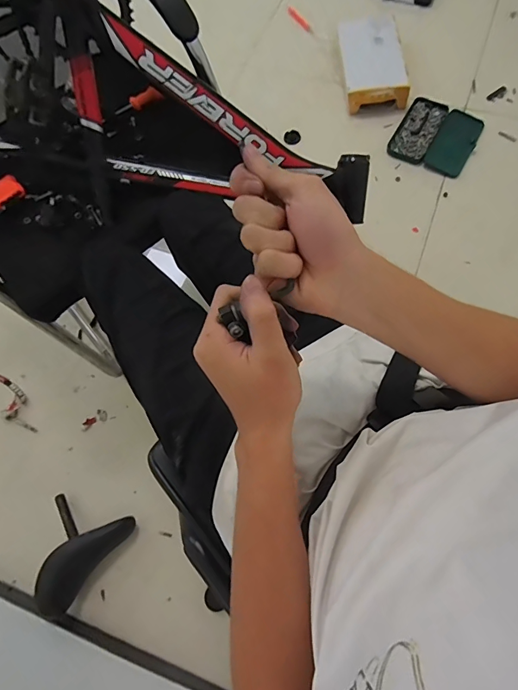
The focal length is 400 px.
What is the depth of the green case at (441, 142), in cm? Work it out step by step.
Edge pixels: (399, 124), (472, 152)
Real span ≈ 25.2 cm
Span in pixels = √((472 − 399)² + (152 − 124)²) = 78 px
Depth = focal length × real span / span in pixels = 400 × 25.2 / 78 = 129.2 cm
